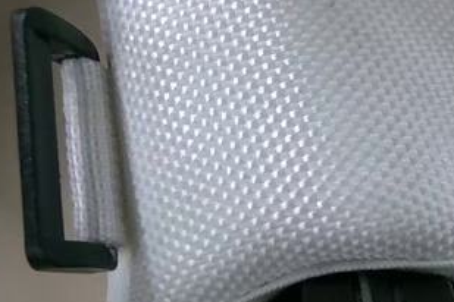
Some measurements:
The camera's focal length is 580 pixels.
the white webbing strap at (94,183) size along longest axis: 26 mm
